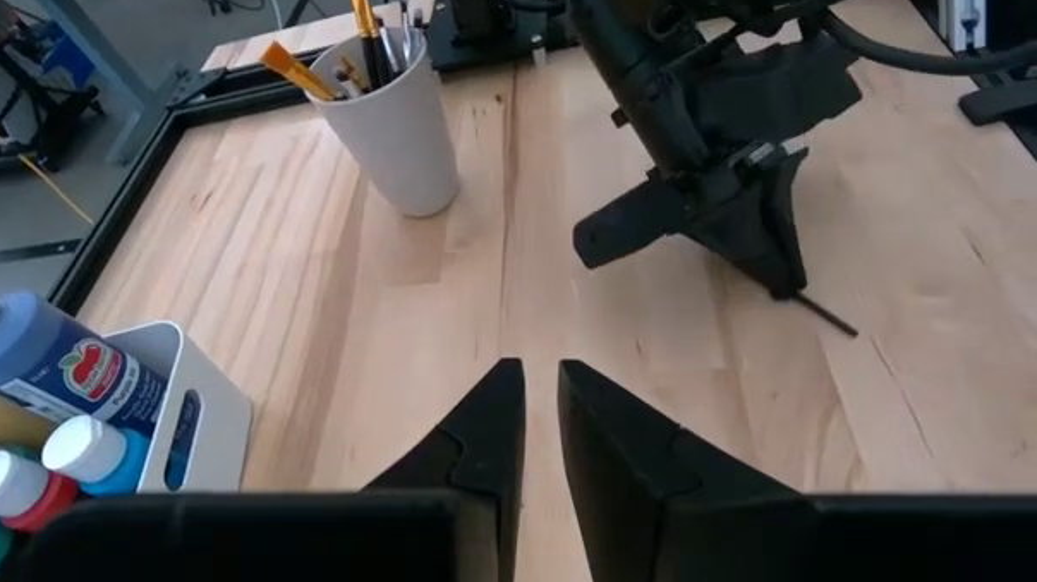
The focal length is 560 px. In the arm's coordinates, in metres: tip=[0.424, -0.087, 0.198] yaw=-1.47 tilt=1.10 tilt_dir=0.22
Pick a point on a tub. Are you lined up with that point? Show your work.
Tub: pixel (224, 421)
Going straight down, the gripper lands: below the image
Error right in the image ≈ -0.216 m
Error up in the image ≈ 0.106 m
Image right, in the arm's axes = (cos(yaw), sin(yaw)) = (cos(-1.47), sin(-1.47)) = (0.101, -0.995)
Image up, in the arm's axes = (-sin(yaw), cos(yaw)) = (0.995, 0.101)
Move = error right · image right + error up · image up = -0.216 · (0.101, -0.995) + 0.106 · (0.995, 0.101) = (0.084, 0.226) m
New position = tip + move = (0.424, -0.087) + (0.084, 0.226) = (0.508, 0.139) m
Distance to move = √(0.084² + 0.226²) = 0.241 m
Lined up (within 0.02 m)? 0.241 ≥ 0.02, so no
